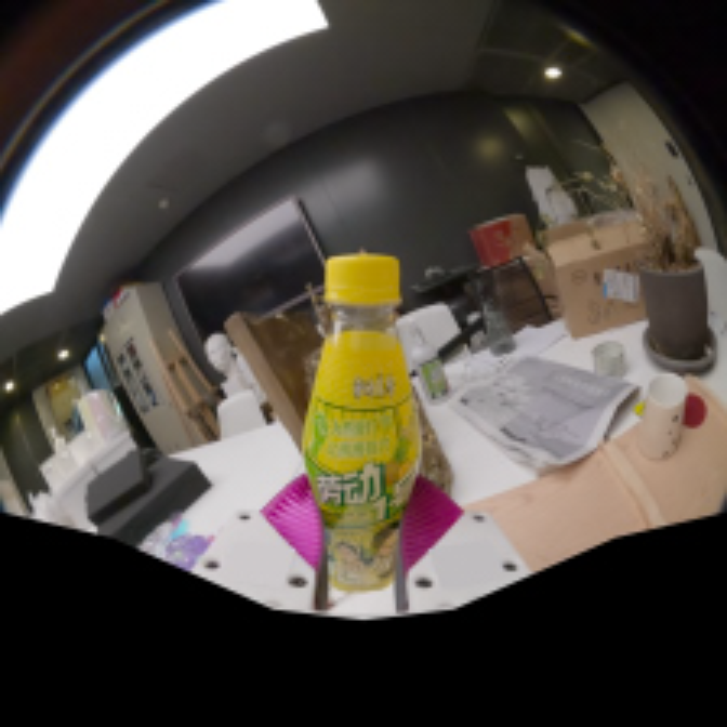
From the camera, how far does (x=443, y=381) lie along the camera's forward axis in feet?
2.286

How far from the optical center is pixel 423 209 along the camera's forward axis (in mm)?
2108

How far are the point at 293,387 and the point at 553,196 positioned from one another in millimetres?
2283

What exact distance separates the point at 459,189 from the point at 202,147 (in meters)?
2.165

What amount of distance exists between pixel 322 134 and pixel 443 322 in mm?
2092

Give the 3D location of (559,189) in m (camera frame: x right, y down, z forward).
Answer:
(1.529, -1.348, 1.470)

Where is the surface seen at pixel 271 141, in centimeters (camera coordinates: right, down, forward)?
(-83.1, -197.7, 183.7)

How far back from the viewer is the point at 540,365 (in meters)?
0.602

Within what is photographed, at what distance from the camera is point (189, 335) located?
8.680 feet

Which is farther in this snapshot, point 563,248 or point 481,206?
point 481,206

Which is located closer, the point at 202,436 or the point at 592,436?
the point at 592,436

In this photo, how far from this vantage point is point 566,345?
644mm

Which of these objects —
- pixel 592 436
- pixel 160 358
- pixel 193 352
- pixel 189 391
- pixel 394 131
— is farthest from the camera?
pixel 193 352

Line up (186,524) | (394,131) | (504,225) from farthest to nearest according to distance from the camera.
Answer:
(394,131) → (504,225) → (186,524)

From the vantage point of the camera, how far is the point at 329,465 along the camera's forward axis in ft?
0.329

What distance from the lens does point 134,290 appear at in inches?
83.74

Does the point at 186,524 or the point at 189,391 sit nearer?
the point at 186,524

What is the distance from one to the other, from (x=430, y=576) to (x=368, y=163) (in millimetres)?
2662

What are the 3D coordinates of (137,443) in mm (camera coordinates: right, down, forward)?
(-3068, 1093, 2784)

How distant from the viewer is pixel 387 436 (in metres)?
0.098

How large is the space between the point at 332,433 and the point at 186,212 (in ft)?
10.589

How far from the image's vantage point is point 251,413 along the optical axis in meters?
1.703

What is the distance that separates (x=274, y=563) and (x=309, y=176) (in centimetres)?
270.4
